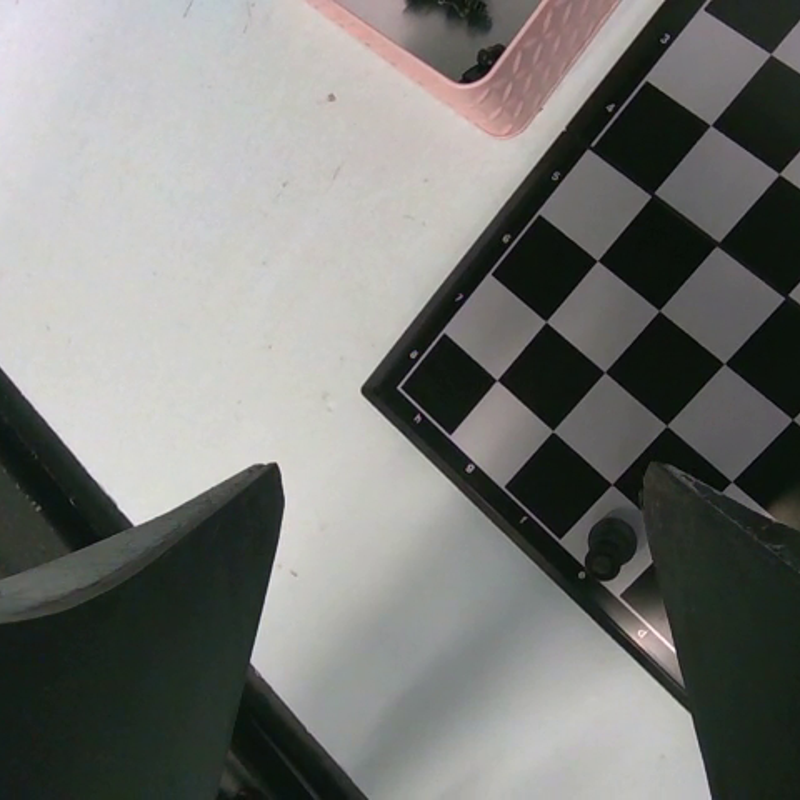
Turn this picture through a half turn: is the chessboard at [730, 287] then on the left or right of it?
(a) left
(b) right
(a) left
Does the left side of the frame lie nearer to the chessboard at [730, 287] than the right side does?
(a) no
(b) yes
(a) no
